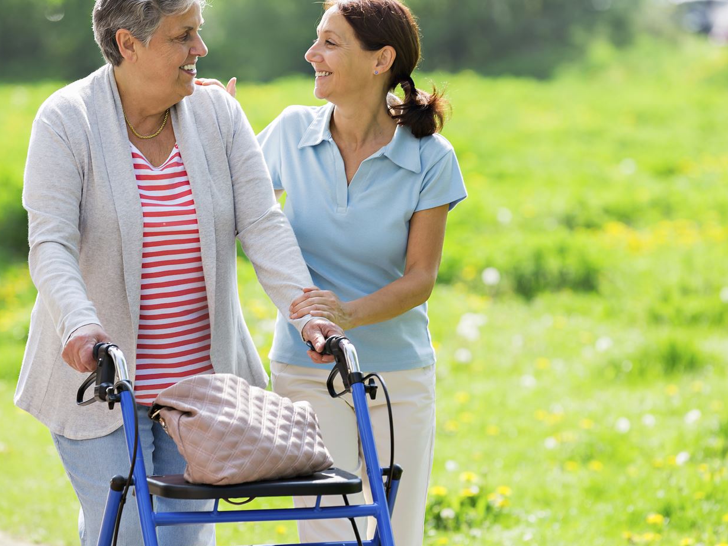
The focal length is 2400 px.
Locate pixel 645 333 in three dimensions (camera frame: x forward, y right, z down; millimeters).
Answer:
(15167, 1779, 384)

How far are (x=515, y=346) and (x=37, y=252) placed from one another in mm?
9353

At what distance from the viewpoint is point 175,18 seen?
6.25 meters

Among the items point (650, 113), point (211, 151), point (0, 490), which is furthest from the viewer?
point (650, 113)

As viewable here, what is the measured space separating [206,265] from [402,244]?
0.91 m

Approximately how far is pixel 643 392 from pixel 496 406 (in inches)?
32.4

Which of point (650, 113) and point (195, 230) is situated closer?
point (195, 230)

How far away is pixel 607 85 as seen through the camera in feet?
108

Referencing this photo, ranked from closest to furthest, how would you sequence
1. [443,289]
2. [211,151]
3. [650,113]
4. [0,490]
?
[211,151] → [0,490] → [443,289] → [650,113]

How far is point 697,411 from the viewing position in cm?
1201

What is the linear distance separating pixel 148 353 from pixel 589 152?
17440mm

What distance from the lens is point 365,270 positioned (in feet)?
23.4

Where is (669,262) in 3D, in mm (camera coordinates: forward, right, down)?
(17015, 2168, -74)

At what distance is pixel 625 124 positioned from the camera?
26413 millimetres

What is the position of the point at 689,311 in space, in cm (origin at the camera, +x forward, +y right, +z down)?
(1555, 211, 25)

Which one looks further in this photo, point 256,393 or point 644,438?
point 644,438

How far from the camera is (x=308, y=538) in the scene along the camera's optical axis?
7097 mm

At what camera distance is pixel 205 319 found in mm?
6625

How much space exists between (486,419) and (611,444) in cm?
121

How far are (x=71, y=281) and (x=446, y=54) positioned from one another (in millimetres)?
40033

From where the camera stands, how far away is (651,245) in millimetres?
18093

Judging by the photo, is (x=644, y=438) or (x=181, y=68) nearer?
(x=181, y=68)

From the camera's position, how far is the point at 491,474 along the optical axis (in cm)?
1141
